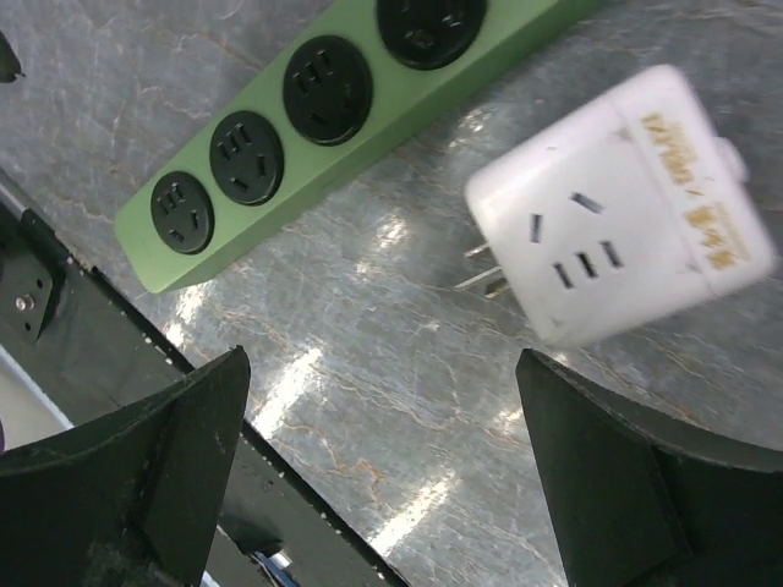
Would the fingertips end up beyond the green power strip seen at (184, 229) if the gripper moved forward exactly 200 mm? Reply YES or NO.
YES.
Considering only the image, should the plug seen at (618, 220) be slid left or right to align with the gripper?
Left.
Judging by depth from the camera, is the plug seen at (618, 220) farther or closer than the green power strip seen at (184, 229)?
Closer.
So in this frame, is the gripper off to the left or the right of the green power strip seen at (184, 229)?
Right.
